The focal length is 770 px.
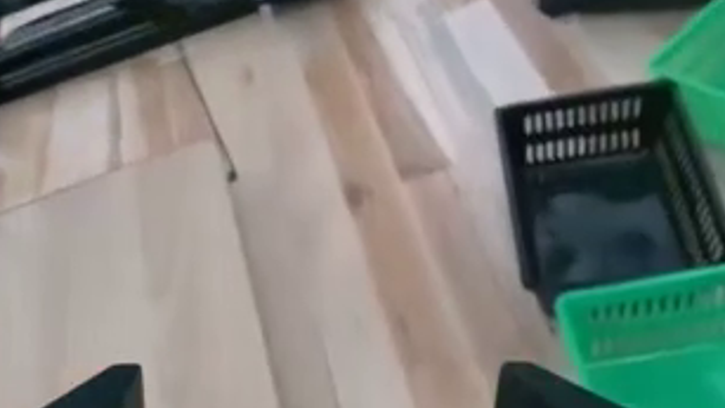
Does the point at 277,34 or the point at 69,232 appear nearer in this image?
the point at 69,232

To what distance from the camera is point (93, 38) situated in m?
0.803

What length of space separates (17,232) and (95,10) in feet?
1.104

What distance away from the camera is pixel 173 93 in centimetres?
72.9

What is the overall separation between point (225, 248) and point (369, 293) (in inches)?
4.06

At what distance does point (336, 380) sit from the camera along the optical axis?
485 millimetres

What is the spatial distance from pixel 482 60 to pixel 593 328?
11.47 inches

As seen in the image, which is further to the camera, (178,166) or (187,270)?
(178,166)

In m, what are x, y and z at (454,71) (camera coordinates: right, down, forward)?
(0.074, -0.109, 0.663)

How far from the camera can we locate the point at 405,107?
0.647 metres

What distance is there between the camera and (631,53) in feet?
2.082

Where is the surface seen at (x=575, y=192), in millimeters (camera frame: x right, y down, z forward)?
(144, -7, 553)

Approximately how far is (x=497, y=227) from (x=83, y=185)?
320 mm

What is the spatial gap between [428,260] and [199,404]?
0.617 feet

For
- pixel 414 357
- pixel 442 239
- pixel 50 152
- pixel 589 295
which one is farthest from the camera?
pixel 50 152

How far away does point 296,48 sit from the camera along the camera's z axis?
73.4 centimetres

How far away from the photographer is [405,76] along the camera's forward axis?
2.208 feet

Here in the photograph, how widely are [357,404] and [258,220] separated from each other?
18.2 centimetres

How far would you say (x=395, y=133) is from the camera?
2.059 feet

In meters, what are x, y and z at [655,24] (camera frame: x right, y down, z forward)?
(0.228, -0.140, 0.652)

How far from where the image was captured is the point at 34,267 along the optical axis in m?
0.545

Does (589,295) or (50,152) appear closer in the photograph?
(589,295)

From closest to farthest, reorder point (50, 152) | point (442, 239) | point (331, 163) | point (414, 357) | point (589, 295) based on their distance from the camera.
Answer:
point (589, 295) → point (414, 357) → point (442, 239) → point (331, 163) → point (50, 152)
